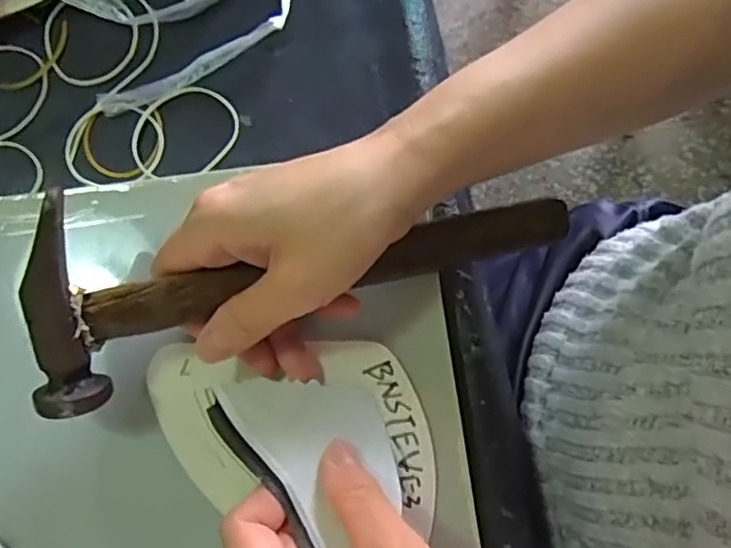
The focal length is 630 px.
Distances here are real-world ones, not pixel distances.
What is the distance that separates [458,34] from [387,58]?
0.883m

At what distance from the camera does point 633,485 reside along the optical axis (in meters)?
0.275

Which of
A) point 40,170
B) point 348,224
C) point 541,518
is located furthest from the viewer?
point 541,518

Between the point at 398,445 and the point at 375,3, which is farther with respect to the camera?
the point at 375,3

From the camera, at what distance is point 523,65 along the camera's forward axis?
24.8cm

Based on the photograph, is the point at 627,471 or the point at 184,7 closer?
the point at 627,471

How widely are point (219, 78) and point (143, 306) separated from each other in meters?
0.147

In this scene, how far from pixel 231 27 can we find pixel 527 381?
0.269 m

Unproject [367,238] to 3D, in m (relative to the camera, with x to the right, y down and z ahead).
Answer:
(0.001, -0.013, 0.237)

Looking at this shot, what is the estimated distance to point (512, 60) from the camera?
0.827 feet

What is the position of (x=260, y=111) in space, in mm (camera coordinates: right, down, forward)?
(-57, -87, 334)

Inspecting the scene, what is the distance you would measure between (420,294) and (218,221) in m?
0.107

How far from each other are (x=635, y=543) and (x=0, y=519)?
0.913ft

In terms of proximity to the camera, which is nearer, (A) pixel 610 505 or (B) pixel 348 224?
(B) pixel 348 224

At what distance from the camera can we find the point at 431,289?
30.1 cm

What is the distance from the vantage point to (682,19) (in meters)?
0.262

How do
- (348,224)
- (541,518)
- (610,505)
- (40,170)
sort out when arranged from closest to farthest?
(348,224) → (610,505) → (40,170) → (541,518)

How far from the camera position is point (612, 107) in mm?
280

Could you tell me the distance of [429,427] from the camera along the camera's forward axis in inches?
11.32

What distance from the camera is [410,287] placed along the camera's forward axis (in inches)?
11.83

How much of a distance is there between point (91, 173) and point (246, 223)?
5.28 inches

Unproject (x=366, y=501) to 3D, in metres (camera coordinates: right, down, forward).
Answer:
(0.000, 0.088, 0.242)

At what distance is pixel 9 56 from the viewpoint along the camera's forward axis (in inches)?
13.09
